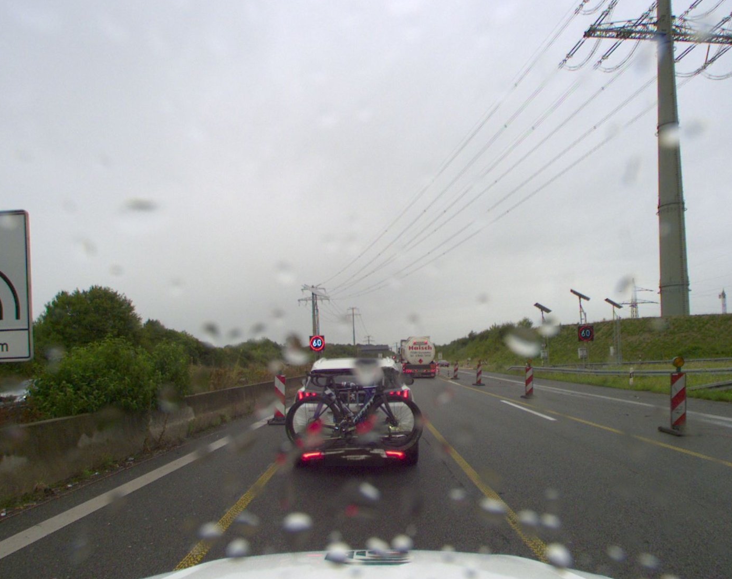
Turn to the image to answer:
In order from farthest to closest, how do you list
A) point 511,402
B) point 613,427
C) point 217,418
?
point 511,402
point 217,418
point 613,427

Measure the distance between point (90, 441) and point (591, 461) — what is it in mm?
7217

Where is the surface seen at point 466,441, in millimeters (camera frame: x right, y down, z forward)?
(1804, 2741, 9005)

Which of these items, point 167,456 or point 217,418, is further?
point 217,418

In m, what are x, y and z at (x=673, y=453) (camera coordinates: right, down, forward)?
(4.77, 2.52, 7.73)

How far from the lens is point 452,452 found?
791 cm

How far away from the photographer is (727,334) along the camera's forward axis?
5515cm

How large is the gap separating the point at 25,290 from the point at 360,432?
494 cm

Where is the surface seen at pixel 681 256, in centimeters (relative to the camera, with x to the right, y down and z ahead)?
(4574, -439, 7599)

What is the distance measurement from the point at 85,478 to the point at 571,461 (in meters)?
6.73

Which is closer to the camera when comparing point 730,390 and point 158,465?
point 158,465

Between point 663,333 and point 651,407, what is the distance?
54.0 metres

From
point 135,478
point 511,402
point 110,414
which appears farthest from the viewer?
point 511,402

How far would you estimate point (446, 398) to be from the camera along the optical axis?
19274 millimetres

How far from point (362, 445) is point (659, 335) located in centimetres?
6574

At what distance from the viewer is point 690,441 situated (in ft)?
30.6

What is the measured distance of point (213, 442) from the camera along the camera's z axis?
930 cm

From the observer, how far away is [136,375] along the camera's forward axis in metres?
8.14

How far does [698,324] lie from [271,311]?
2442 inches

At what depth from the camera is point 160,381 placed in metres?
8.92

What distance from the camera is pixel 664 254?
77791 mm

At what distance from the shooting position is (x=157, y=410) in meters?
9.24

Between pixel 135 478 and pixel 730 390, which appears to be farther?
pixel 730 390
